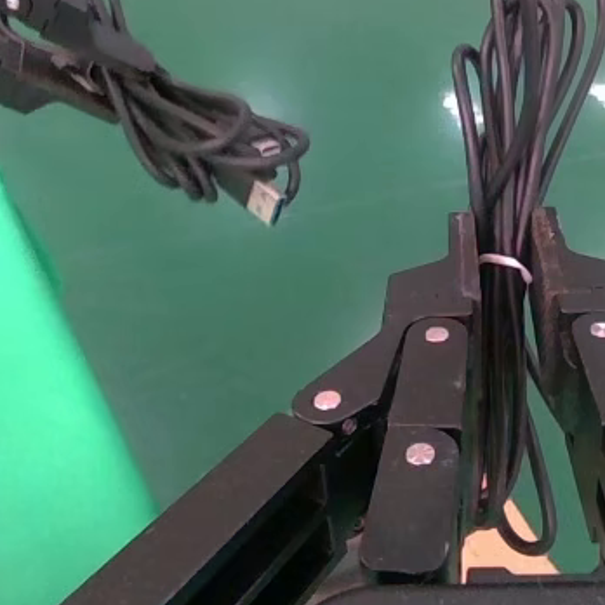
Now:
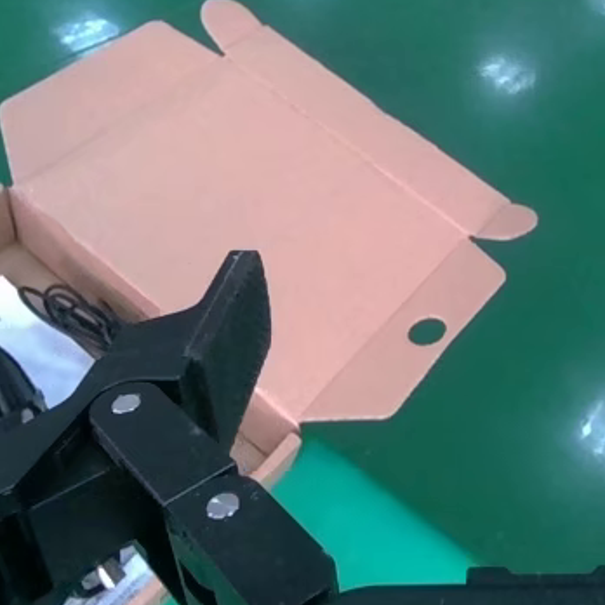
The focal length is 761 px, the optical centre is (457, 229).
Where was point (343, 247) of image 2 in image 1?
out of view
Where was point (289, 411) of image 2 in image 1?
out of view
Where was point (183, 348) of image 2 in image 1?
on the gripper
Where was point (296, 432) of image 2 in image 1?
out of view
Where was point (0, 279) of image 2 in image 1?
out of view
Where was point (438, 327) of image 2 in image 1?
out of view
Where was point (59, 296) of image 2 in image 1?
out of view
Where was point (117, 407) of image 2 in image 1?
on the gripper
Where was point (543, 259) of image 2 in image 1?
out of view
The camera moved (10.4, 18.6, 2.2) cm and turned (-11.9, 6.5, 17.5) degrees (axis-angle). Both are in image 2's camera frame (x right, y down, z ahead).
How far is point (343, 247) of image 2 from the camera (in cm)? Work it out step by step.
Same point in image 1: out of view, so can't triangulate
Depth by eye ~ 47.6 cm
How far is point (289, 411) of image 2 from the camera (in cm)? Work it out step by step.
Same point in image 1: out of view, so can't triangulate
Depth by eye ~ 40.4 cm
